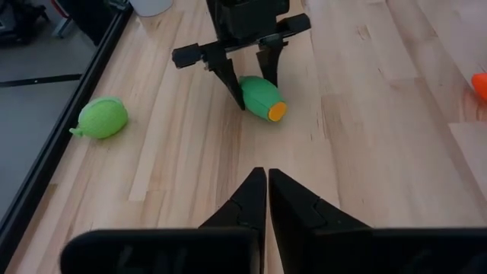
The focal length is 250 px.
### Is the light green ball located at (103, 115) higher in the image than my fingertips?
Yes.

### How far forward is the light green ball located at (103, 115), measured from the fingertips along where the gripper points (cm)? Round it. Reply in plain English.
Looking down the gripper's axis, the fingertips are behind the light green ball located at (103, 115) by 24 centimeters.

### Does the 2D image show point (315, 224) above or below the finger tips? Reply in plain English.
In the 2D image, point (315, 224) is below the finger tips.

